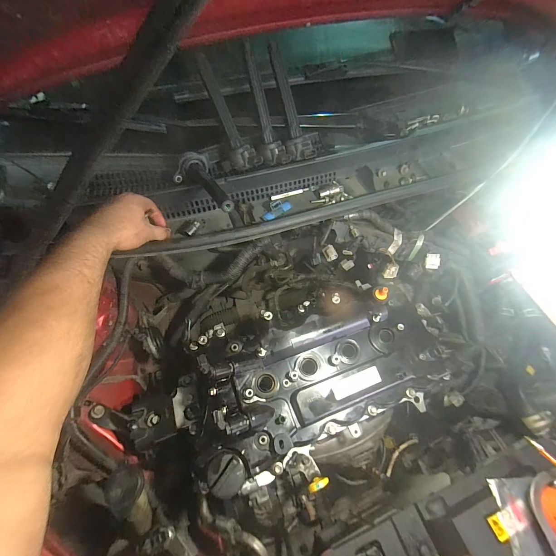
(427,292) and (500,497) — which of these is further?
(427,292)

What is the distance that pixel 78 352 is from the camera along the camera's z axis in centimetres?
27.2

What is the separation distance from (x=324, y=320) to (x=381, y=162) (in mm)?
326

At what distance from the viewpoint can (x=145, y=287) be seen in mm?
841

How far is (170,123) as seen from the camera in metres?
0.517

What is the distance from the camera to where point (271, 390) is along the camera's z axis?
48.1 centimetres

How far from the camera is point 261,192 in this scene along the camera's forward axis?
1.678ft

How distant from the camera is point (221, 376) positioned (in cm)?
44.5

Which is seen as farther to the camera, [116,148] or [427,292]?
[427,292]

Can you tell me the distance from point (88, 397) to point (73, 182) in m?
0.405

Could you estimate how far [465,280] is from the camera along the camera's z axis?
2.029 ft

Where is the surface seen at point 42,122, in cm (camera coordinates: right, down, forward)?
(-39.5, -26.2, 47.8)

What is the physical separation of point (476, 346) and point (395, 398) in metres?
0.271

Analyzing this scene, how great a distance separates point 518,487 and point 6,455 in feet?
2.055

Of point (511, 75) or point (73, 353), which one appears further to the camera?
point (511, 75)

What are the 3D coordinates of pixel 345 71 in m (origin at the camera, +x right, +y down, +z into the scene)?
(0.135, -0.411, 0.568)

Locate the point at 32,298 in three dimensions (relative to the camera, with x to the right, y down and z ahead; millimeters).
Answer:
(-224, 18, 260)

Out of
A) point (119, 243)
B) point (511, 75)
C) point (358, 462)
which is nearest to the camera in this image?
point (119, 243)

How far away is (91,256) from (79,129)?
1.106 ft

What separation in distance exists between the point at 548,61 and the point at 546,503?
989 millimetres

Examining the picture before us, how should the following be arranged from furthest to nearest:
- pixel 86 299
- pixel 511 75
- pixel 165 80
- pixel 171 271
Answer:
pixel 511 75 > pixel 171 271 > pixel 165 80 > pixel 86 299

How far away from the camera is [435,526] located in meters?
0.423

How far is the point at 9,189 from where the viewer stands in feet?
1.559
